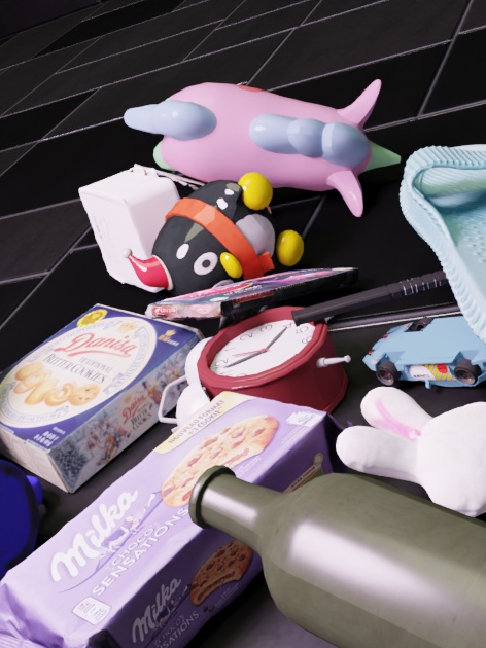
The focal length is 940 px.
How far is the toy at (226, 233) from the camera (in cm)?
77.5
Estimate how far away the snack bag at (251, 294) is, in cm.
69.3
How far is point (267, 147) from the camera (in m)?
0.79
